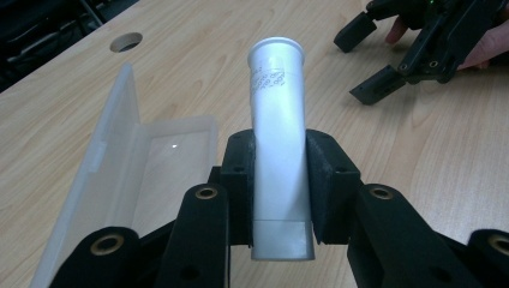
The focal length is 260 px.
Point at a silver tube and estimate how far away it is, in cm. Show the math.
Location: (280, 149)
Endpoints: (256, 149), (305, 148)
Size in the image = √((305 - 256)² + (149 - 148)²) = 49 px
True size ≈ 1.9 cm
Distance from the camera = focal length × true size / size in the image = 260 × 1.9 / 49 = 10.1 cm
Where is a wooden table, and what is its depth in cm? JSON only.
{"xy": [420, 162], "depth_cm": 20.4}
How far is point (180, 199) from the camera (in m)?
0.215
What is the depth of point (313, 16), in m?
0.346
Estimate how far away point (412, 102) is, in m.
0.239
